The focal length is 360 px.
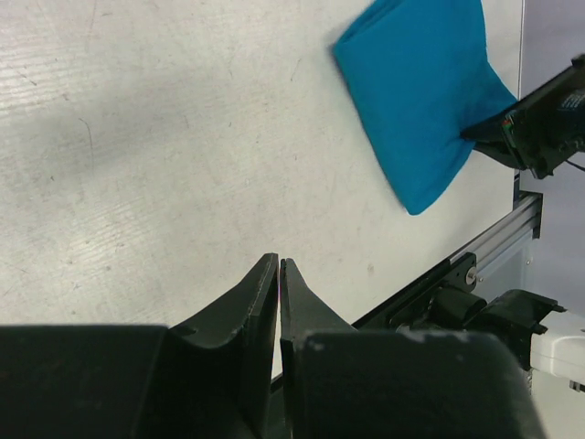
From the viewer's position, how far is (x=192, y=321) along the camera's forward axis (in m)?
0.080

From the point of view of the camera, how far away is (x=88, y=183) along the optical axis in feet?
0.804

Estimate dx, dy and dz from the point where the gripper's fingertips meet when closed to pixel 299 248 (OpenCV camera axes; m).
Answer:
(0.015, 0.009, 0.212)

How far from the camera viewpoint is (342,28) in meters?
0.328

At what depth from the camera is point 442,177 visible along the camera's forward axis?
17.29 inches

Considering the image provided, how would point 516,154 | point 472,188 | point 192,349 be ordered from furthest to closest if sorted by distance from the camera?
point 472,188 > point 516,154 > point 192,349

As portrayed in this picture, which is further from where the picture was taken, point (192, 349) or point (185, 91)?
point (185, 91)

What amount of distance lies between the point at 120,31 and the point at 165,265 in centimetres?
17.1

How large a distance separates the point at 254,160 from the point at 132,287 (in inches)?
5.66

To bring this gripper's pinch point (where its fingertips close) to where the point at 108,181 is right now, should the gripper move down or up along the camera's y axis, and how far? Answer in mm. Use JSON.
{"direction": "up", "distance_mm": 46}

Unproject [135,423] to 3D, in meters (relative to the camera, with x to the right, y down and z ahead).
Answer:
(-0.012, 0.016, 0.028)

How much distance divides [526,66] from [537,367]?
42.6 centimetres

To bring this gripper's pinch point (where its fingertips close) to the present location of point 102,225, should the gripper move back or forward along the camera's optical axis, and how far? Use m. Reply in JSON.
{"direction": "forward", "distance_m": 0.107}

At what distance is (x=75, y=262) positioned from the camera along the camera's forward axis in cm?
25.2

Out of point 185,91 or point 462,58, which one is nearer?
point 185,91

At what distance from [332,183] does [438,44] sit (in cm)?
20.5

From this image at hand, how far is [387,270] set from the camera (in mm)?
449

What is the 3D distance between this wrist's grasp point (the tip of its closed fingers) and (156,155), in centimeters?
16.3

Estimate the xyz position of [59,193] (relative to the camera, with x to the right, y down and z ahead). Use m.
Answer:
(-0.154, -0.019, 0.237)

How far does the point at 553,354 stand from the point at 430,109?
0.293 metres

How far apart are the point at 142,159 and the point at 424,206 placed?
331 millimetres

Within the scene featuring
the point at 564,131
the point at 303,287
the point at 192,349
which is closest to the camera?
the point at 192,349

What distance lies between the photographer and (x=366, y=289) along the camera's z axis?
0.436m

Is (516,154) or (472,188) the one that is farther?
(472,188)

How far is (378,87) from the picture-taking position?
35.9 centimetres

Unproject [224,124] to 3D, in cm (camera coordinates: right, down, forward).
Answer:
(-5.2, -7.8, 28.8)

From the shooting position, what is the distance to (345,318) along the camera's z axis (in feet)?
1.405
